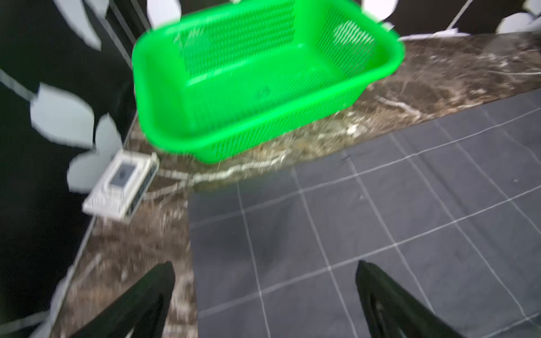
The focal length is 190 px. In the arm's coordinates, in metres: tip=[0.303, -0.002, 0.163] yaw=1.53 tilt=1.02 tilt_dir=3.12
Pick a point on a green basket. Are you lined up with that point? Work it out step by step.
Green basket: at (254, 67)
Where the gripper would land, going straight down: (272, 282)
Gap right in the image ≈ -0.031 m
Gap up in the image ≈ 0.378 m
Image right, in the arm's axes = (cos(yaw), sin(yaw)) = (cos(1.53), sin(1.53)) = (0.041, 0.999)
Image up, in the arm's axes = (-sin(yaw), cos(yaw)) = (-0.999, 0.041)
Move = gap right × image right + gap up × image up = -0.031 × (0.041, 0.999) + 0.378 × (-0.999, 0.041) = (-0.379, -0.015) m
Goal = tip + move = (0.303, -0.002) + (-0.379, -0.015) = (-0.076, -0.017) m
Distance to move = √((-0.379)² + (-0.015)²) = 0.379 m
Lined up (within 0.02 m)? 0.379 ≥ 0.02, so no
